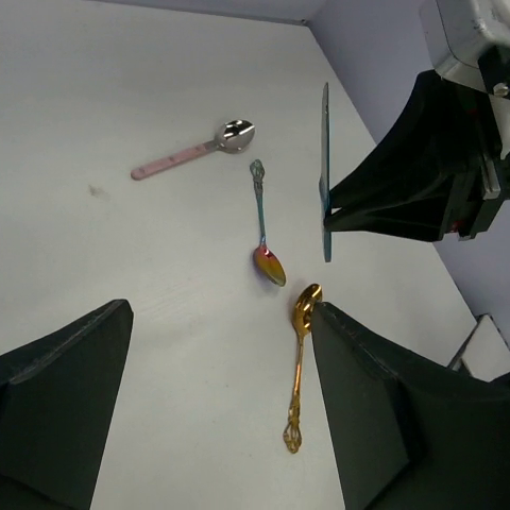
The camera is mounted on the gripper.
### If you slide a card upward over the picture from the bottom, which of the rainbow-handled spoon at (262, 228) or the gold spoon at (299, 367) disappears later?
The rainbow-handled spoon.

### If a tool sits on the left side of the pink-handled spoon at (190, 156) in the camera's view and pushes it sideways, will the pink-handled spoon at (190, 156) move away from the gripper?
No.

### If the picture were mirrored top-to-bottom, would the gold spoon at (299, 367) then sit nearer the bottom edge than the pink-handled spoon at (190, 156)?
No.

### If this photo were flipped horizontally, would the pink-handled spoon at (190, 156) appear on the right or left side of the gripper?
Right.

